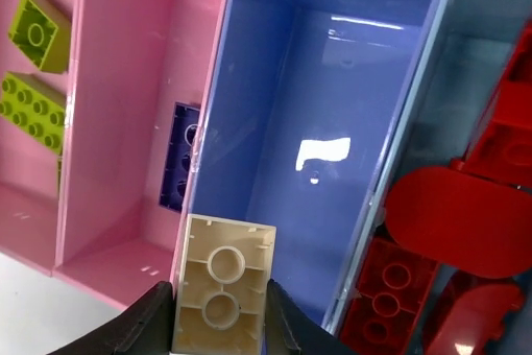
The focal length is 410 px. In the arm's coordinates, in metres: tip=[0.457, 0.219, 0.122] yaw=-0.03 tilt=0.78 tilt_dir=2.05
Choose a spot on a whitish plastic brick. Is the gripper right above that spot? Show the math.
Whitish plastic brick: pixel (223, 284)
Going straight down, the gripper lands at: (218, 291)
Offset right in the image ≈ 0.005 m
Offset up in the image ≈ 0.005 m
Image right, in the arm's axes = (cos(yaw), sin(yaw)) = (cos(-0.03), sin(-0.03)) = (1.000, -0.030)
Image up, in the arm's axes = (-sin(yaw), cos(yaw)) = (0.030, 1.000)
Move = offset right × image right + offset up × image up = 0.005 × (1.000, -0.030) + 0.005 × (0.030, 1.000) = (0.005, 0.005) m
New position = tip + move = (0.457, 0.219) + (0.005, 0.005) = (0.462, 0.224) m
Length of the move = √(0.005² + 0.005²) = 0.007 m
Lined up (within 0.02 m)? 0.007 < 0.02, so yes
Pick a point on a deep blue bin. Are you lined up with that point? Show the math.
Deep blue bin: pixel (329, 231)
Going straight down, the gripper lands at: (218, 291)
Offset right in the image ≈ 0.016 m
Offset up in the image ≈ 0.006 m
Image right, in the arm's axes = (cos(yaw), sin(yaw)) = (cos(-0.03), sin(-0.03)) = (1.000, -0.030)
Image up, in the arm's axes = (-sin(yaw), cos(yaw)) = (0.030, 1.000)
Move = offset right × image right + offset up × image up = 0.016 × (1.000, -0.030) + 0.006 × (0.030, 1.000) = (0.016, 0.006) m
New position = tip + move = (0.457, 0.219) + (0.016, 0.006) = (0.473, 0.225) m
Length of the move = √(0.016² + 0.006²) = 0.017 m
Lined up (within 0.02 m)? 0.017 < 0.02, so yes
